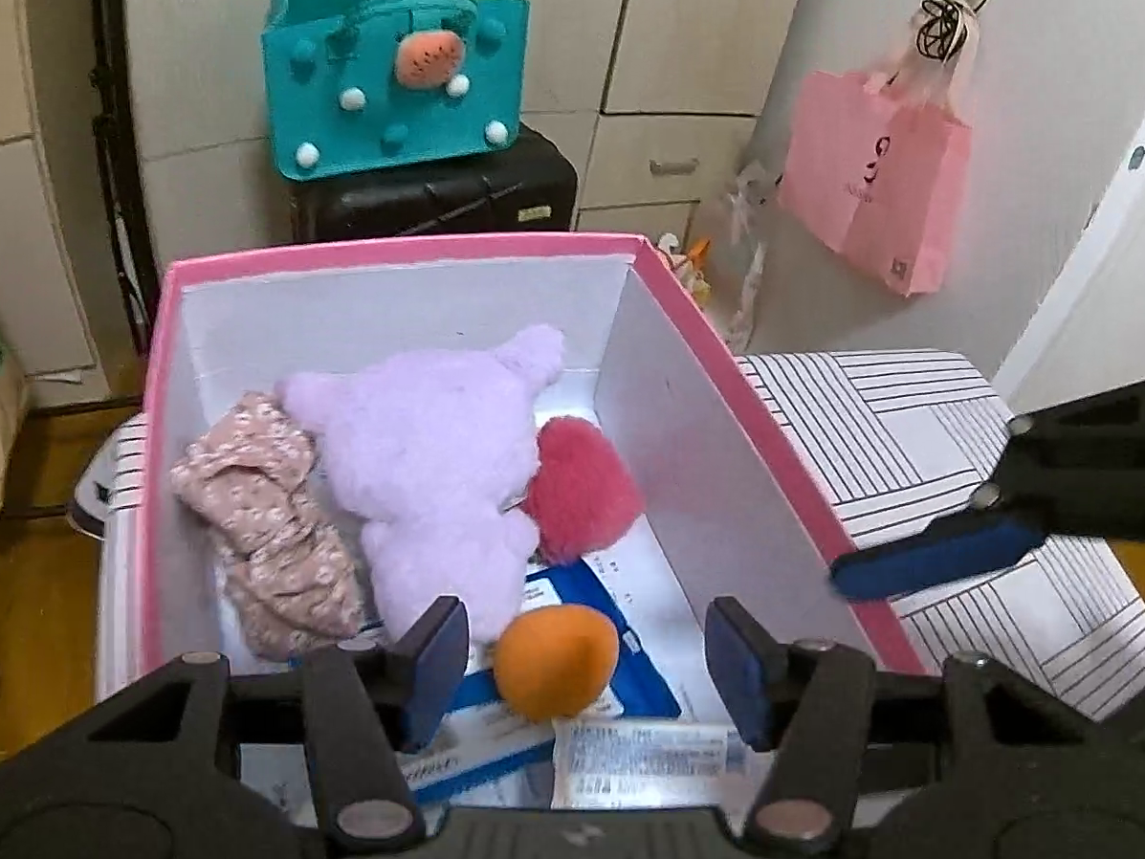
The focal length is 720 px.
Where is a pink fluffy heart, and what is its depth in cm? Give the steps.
Position in the image: (576, 492)
Opposite edges: (547, 422), (602, 549)
Size in pixels = √((602 − 547)² + (549 − 422)²) = 138 px
Real size ≈ 6.0 cm
Depth = focal length × real size / size in pixels = 720 × 6.0 / 138 = 31.3 cm
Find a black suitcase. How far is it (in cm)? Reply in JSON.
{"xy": [436, 186], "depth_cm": 78.4}
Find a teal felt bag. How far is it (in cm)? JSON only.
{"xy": [392, 86], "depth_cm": 69.0}
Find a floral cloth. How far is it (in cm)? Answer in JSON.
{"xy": [276, 515], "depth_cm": 23.0}
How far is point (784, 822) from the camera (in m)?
0.060
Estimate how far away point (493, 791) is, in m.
0.235
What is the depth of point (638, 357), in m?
0.322
